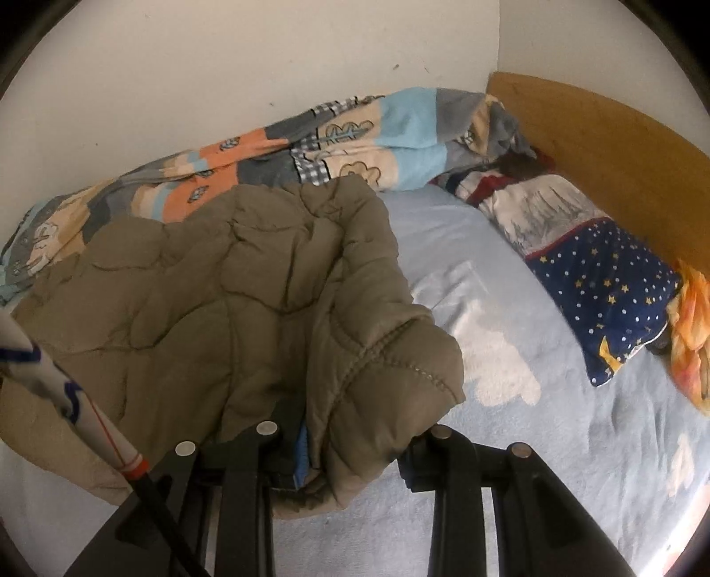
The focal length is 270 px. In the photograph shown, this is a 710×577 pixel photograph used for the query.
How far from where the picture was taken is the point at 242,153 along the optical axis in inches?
19.25

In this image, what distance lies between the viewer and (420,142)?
17.90 inches

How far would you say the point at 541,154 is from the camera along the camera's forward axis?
547 millimetres

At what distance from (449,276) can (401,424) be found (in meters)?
0.289

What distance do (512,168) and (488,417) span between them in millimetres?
615

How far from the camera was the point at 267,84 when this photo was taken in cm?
65.2

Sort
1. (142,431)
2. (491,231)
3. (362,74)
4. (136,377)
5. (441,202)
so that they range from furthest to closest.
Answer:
1. (362,74)
2. (441,202)
3. (491,231)
4. (136,377)
5. (142,431)

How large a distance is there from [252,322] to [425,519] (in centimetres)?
17.6

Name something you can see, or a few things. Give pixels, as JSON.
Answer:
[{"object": "wooden headboard", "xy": [613, 142]}, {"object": "star-print navy pillow", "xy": [608, 284]}]

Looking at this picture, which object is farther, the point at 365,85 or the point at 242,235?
the point at 365,85

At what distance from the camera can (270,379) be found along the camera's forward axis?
0.140m

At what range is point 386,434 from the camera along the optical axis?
7.3cm

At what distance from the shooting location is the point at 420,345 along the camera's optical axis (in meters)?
0.086

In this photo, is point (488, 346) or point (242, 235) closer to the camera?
point (242, 235)

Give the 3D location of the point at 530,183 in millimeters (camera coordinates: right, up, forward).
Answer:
(402, 278, 473)

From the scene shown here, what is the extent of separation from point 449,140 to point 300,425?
57.5 cm

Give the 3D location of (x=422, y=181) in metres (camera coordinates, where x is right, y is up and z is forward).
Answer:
(0.147, 0.261, 0.516)

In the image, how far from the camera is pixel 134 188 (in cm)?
39.9
